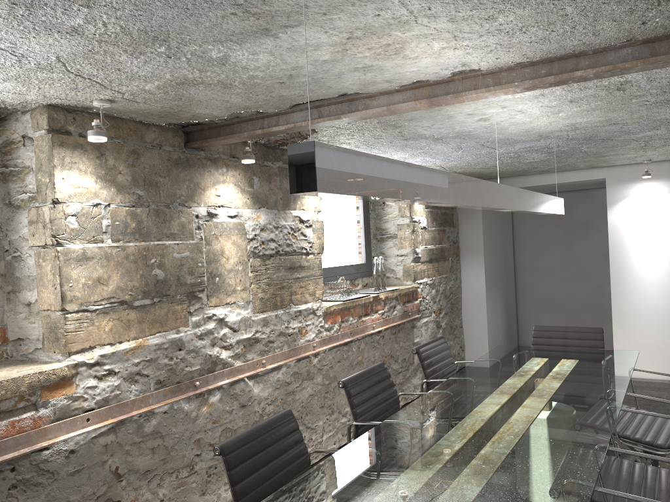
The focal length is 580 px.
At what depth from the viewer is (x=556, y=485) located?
1837mm

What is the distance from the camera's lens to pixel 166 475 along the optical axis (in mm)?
2857

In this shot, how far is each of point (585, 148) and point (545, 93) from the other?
2.07 m

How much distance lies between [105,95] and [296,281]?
6.15 feet

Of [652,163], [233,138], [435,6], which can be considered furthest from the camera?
[652,163]

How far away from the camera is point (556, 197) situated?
3.76 m

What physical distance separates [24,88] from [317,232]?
2232mm

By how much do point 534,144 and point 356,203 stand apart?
5.90 ft

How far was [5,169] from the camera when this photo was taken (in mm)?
2546

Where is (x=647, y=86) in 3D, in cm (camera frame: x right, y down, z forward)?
(142, -75, 263)

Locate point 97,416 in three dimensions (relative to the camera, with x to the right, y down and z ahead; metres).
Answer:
(-1.02, 0.71, 2.49)

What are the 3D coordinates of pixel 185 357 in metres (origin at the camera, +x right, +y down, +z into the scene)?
(-0.77, 0.55, 2.97)

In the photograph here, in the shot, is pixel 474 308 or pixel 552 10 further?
pixel 474 308

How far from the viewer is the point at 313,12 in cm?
160

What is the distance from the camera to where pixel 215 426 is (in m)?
3.14

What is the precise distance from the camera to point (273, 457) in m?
2.20

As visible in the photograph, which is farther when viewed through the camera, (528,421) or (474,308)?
(474,308)

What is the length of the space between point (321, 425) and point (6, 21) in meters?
3.18

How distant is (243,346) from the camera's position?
11.1ft

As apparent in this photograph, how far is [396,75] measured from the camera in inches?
88.5

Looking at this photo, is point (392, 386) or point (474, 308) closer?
point (392, 386)

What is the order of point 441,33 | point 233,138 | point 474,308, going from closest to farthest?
point 441,33 → point 233,138 → point 474,308

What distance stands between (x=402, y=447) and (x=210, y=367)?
1292 mm
